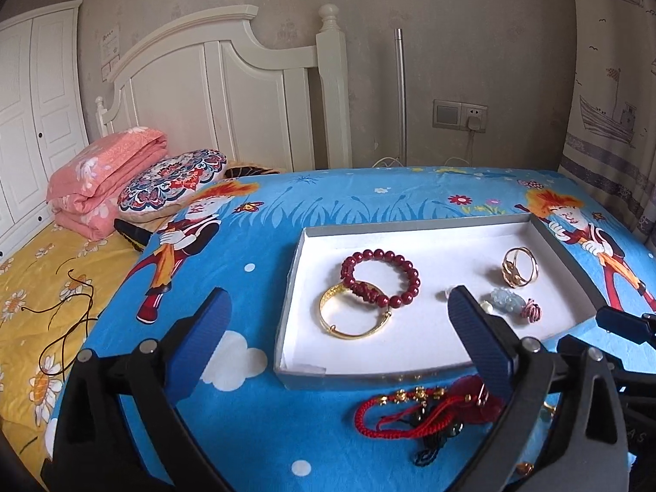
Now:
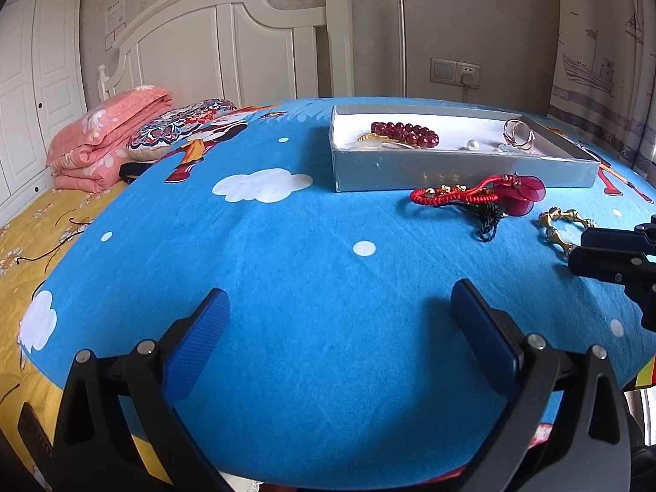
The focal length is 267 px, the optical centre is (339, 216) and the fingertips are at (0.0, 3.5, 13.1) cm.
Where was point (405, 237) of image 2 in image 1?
[341, 459]
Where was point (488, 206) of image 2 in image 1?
[436, 435]
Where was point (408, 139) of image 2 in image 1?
[378, 302]
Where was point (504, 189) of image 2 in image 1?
[463, 412]
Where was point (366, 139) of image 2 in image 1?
[330, 296]
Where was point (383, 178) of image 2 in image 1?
[334, 382]
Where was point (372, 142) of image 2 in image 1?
[335, 307]
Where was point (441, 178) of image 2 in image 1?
[401, 377]
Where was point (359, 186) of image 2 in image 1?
[308, 389]
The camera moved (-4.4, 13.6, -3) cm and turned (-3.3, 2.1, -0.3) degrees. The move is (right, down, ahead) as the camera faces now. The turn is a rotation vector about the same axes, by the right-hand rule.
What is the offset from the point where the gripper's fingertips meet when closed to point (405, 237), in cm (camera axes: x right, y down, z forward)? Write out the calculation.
In image 1: (341, 459)
Lens distortion: too large to triangulate
Estimated depth: about 15.4 cm
Right of the camera = (x - centre x) * depth / focal length = (405 - 339) * 15.4 / 267 = 3.8 cm
Down from the camera = (y - centre y) * depth / focal length = (237 - 216) * 15.4 / 267 = 1.2 cm
From the fingertips = (right, down, depth) - fingertips = (3.8, 1.2, 15.4) - (0.0, 3.5, 13.1) = (3.8, -2.3, 2.3) cm
Between the fingers? no
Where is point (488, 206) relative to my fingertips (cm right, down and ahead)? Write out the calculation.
In image 1: (436, 435)
Lens distortion: too large to triangulate
Estimated depth: about 15.6 cm
Right of the camera: about 9.8 cm
Down from the camera: about -0.6 cm
From the fingertips = (right, down, depth) - fingertips = (9.8, -0.6, 15.6) - (0.0, 3.5, 13.1) = (9.8, -4.1, 2.5) cm
Between the fingers? no
